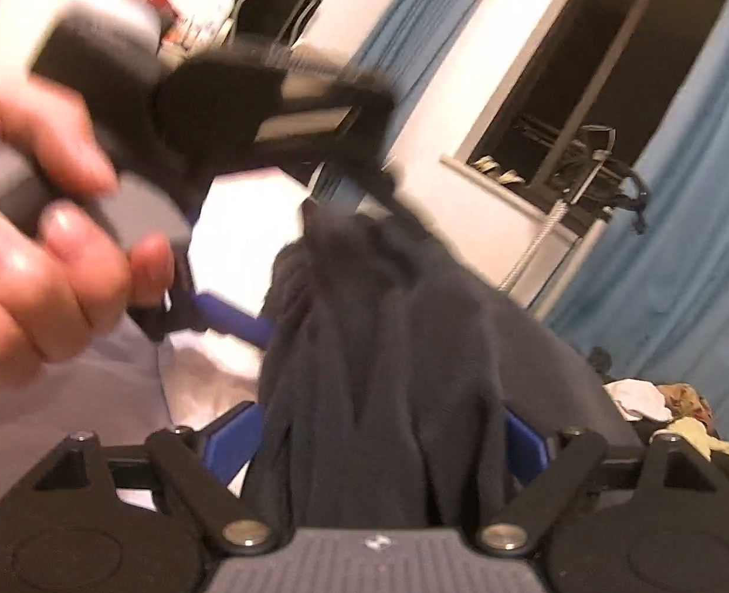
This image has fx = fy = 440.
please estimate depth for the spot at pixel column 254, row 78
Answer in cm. 14 cm.
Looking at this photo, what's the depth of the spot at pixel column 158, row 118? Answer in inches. 6 in.
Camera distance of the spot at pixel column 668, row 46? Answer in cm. 123 cm.
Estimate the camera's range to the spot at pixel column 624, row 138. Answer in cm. 138 cm.
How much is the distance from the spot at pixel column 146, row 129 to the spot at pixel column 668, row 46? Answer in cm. 194 cm.
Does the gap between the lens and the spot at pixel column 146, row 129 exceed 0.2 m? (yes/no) No.
